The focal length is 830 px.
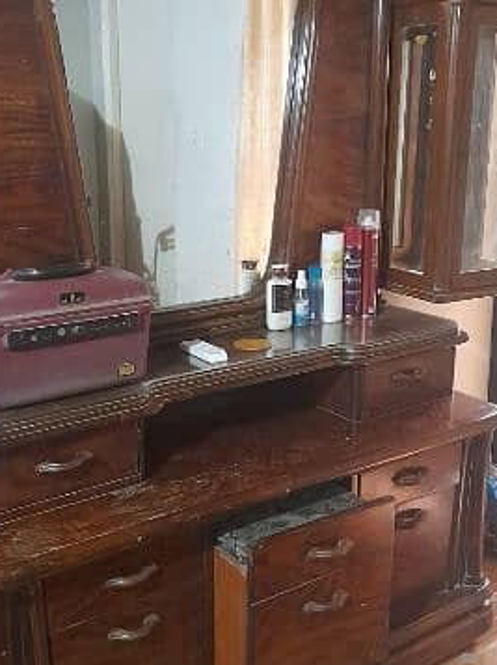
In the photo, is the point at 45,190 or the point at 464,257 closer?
the point at 45,190

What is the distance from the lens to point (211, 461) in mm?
1558

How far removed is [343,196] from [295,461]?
65 cm

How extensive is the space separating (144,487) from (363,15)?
113 cm

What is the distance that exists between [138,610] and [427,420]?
0.74m

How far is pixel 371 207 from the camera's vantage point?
1.94 metres

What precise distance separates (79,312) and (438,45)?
0.99m

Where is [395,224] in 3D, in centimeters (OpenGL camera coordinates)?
(35, 26, -198)

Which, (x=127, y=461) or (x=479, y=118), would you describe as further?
(x=479, y=118)

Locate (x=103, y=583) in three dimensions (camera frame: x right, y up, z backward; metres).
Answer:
(-0.24, -0.42, -1.37)

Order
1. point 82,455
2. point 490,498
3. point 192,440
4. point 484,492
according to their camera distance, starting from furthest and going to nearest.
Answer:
1. point 490,498
2. point 484,492
3. point 192,440
4. point 82,455

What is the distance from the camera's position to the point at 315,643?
5.05 feet

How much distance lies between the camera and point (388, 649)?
1725mm

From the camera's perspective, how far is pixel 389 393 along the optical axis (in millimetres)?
1772

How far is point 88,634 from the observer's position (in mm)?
1375

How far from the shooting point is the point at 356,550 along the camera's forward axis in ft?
5.14

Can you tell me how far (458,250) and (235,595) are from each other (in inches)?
35.6

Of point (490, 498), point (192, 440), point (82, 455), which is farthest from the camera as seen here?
point (490, 498)

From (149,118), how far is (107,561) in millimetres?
839

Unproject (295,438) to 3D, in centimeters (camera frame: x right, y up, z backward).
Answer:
(9, -21, -168)

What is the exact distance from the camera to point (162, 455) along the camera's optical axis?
156 centimetres

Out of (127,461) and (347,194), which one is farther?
(347,194)

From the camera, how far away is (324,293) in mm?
1837
